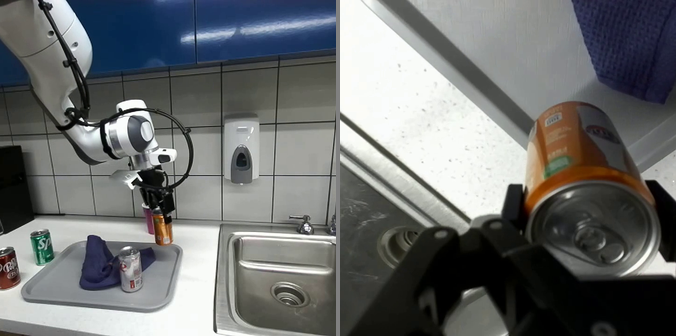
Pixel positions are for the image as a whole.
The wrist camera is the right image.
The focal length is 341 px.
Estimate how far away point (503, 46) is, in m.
0.27
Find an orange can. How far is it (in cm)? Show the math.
Pixel: (590, 187)
Opposite edges: (525, 189), (648, 189)
Size in the image = 648 - 525 = 123 px
Real size: about 5.0 cm
Depth = focal length * real size / size in the image = 341 * 5.0 / 123 = 13.9 cm
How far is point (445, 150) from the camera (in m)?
0.32
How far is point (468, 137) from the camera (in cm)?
31.4
